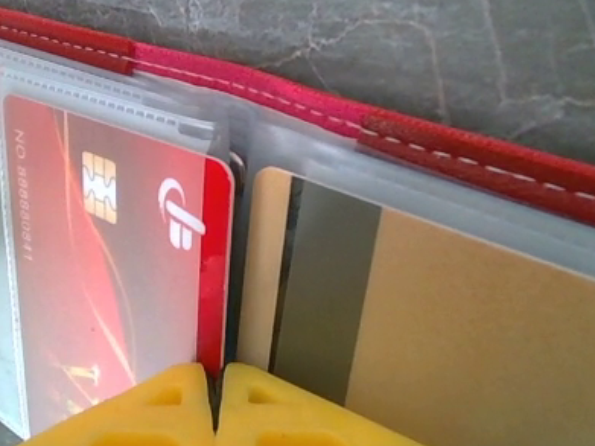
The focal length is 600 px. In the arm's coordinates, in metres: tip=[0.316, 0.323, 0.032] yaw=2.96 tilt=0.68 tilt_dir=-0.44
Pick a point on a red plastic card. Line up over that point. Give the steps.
Red plastic card: pixel (114, 270)
Going straight down, the gripper lands at: (269, 356)
Gap right in the image ≈ -0.022 m
Gap up in the image ≈ 0.015 m
Image right, in the arm's axes = (cos(yaw), sin(yaw)) = (cos(2.96), sin(2.96)) = (-0.984, 0.181)
Image up, in the arm's axes = (-sin(yaw), cos(yaw)) = (-0.181, -0.984)
Move = gap right × image right + gap up × image up = -0.022 × (-0.984, 0.181) + 0.015 × (-0.181, -0.984) = (0.019, -0.019) m
Target = tip + move = (0.316, 0.323) + (0.019, -0.019) = (0.335, 0.304) m
Length of the move = √(0.019² + (-0.019)²) = 0.027 m
Already lined up (within 0.02 m)? 0.027 ≥ 0.02, so no
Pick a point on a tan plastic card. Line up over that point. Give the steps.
Tan plastic card: pixel (487, 361)
Going straight down, the gripper lands at: (269, 356)
Gap right in the image ≈ 0.037 m
Gap up in the image ≈ 0.020 m
Image right, in the arm's axes = (cos(yaw), sin(yaw)) = (cos(2.96), sin(2.96)) = (-0.984, 0.181)
Image up, in the arm's axes = (-sin(yaw), cos(yaw)) = (-0.181, -0.984)
Move = gap right × image right + gap up × image up = 0.037 × (-0.984, 0.181) + 0.020 × (-0.181, -0.984) = (-0.040, -0.013) m
Target = tip + move = (0.316, 0.323) + (-0.040, -0.013) = (0.276, 0.310) m
Length of the move = √((-0.040)² + (-0.013)²) = 0.042 m
Already lined up (within 0.02 m)? 0.042 ≥ 0.02, so no
